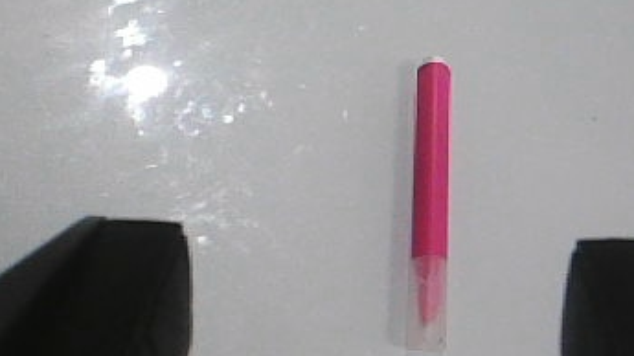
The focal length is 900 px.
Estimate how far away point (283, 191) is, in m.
0.379
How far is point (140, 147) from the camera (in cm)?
37.4
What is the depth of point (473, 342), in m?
0.365
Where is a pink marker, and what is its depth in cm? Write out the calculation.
Pixel: (432, 123)
Edge pixels: (426, 349), (435, 60)
Apparent span = √((435 − 426)² + (349 − 60)²) = 289 px
Real span ≈ 12.7 cm
Distance = focal length × real span / apparent span = 900 × 12.7 / 289 = 39.6 cm
